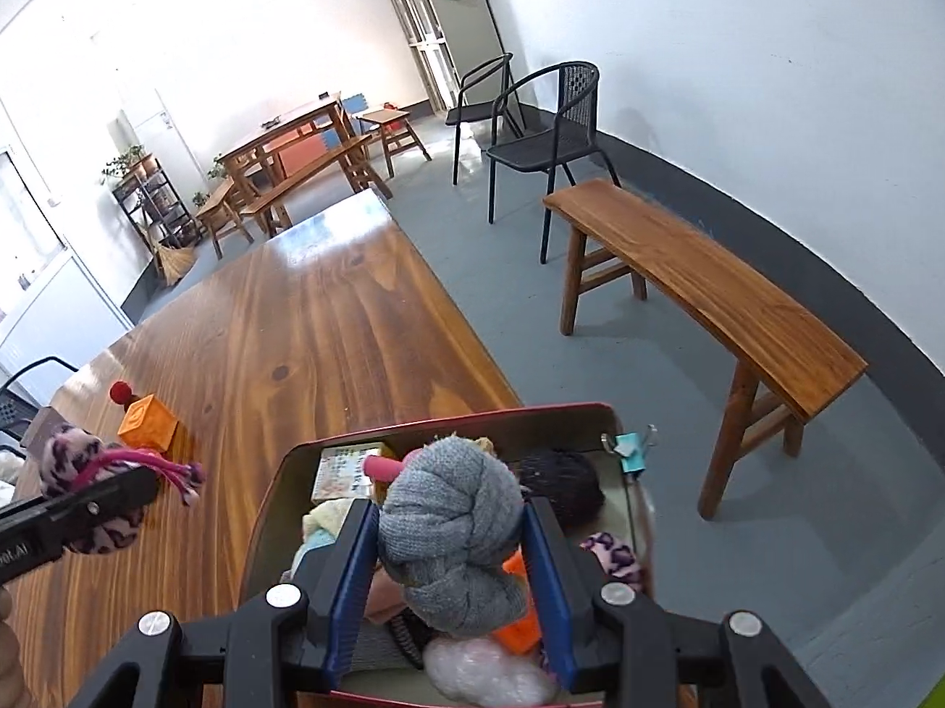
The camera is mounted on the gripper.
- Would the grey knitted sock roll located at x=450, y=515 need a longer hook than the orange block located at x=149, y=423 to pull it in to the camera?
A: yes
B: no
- B
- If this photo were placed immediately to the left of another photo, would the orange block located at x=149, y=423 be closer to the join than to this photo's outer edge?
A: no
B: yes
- A
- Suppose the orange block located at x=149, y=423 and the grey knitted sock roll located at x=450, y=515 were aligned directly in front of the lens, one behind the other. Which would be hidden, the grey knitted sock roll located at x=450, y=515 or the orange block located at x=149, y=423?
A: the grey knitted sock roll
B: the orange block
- B
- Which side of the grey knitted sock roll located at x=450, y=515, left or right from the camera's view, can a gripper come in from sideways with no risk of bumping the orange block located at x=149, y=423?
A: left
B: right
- B
